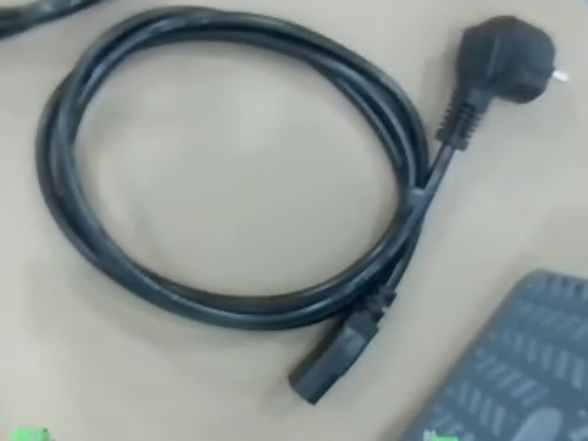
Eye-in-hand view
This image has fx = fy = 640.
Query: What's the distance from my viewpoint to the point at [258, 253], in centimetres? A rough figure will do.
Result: around 28 centimetres
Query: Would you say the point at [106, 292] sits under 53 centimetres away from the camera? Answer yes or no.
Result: yes
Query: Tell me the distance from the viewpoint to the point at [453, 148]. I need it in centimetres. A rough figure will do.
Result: around 27 centimetres
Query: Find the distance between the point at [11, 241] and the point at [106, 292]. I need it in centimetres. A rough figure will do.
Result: around 5 centimetres
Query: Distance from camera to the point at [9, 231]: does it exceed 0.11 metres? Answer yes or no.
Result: yes
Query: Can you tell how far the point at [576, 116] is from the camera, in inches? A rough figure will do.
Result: around 12 inches
